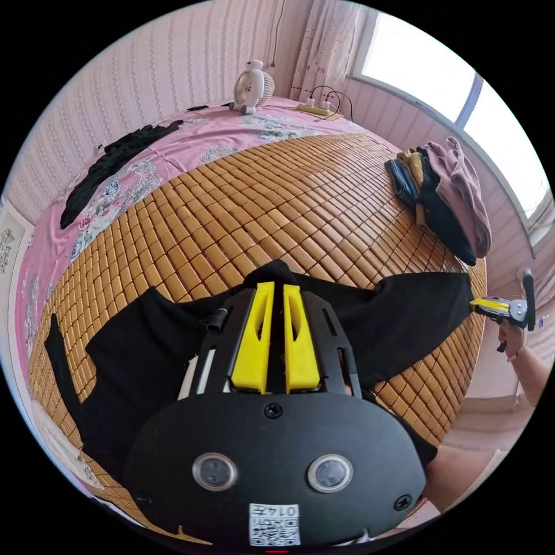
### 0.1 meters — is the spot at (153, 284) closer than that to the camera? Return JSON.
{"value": false}

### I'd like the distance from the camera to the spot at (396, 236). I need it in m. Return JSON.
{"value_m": 0.289}

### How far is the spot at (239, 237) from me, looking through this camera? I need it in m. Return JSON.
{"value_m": 0.245}

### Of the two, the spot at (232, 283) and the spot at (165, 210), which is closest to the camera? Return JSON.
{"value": "spot at (232, 283)"}

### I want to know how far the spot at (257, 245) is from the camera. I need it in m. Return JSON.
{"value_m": 0.242}

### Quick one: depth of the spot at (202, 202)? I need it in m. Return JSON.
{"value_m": 0.269}

